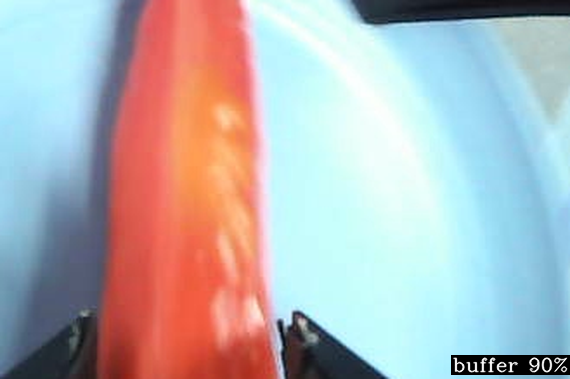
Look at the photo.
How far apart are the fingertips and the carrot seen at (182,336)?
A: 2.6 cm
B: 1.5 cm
A: 2.6 cm
